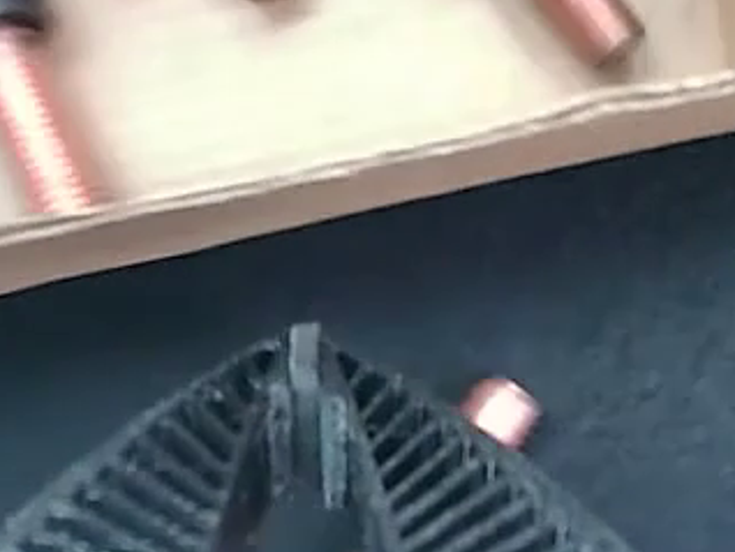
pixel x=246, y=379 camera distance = 4.8 in.
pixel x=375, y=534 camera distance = 3.9 in.
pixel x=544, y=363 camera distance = 5.7 in.
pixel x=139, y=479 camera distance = 3.9 in.
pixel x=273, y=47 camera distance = 5.9 in.
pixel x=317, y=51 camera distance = 5.9 in.
